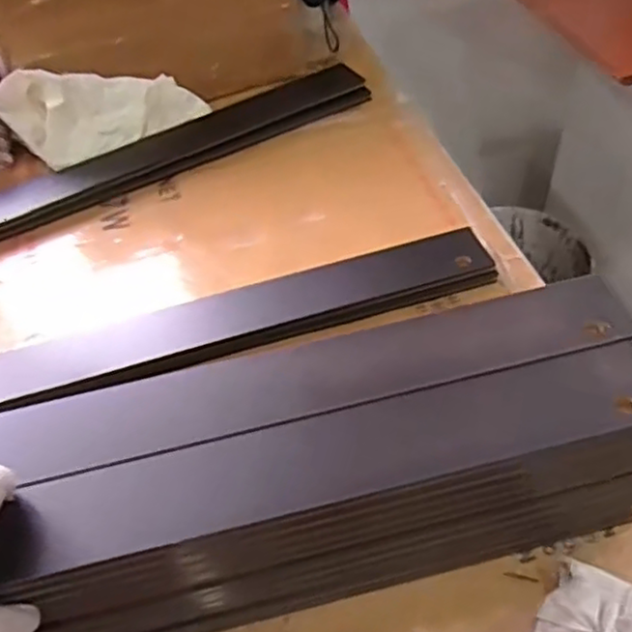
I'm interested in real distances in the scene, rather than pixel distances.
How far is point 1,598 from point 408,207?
1.805ft

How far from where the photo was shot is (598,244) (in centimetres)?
123.0

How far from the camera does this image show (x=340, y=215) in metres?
0.77

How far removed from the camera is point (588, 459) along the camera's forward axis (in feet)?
1.49

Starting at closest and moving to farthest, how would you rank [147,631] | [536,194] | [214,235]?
[147,631] < [214,235] < [536,194]

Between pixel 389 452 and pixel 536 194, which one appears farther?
pixel 536 194

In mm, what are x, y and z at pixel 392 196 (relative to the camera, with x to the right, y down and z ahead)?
(86, -135, 782)

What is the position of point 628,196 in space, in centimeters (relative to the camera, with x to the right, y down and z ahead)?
(51.4, -19.7, 114.8)

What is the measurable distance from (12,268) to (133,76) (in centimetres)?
28.5

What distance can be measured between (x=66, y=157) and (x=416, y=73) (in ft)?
2.33

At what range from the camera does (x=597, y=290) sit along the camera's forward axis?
47.4 centimetres

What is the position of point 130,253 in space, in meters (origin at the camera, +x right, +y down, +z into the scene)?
(-0.203, -0.069, 0.757)

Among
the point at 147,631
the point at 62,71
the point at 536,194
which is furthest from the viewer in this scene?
the point at 536,194

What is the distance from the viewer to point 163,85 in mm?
849

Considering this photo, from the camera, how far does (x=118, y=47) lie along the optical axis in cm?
83.2

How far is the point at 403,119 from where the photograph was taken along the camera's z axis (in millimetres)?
881

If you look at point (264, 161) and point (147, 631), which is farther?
point (264, 161)

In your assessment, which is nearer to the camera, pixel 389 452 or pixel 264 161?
pixel 389 452

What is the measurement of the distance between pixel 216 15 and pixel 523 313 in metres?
0.57

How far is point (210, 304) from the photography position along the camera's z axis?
2.290ft

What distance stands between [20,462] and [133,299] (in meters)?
0.31

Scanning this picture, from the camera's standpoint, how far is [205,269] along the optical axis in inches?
28.43

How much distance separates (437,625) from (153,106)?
66.2 cm
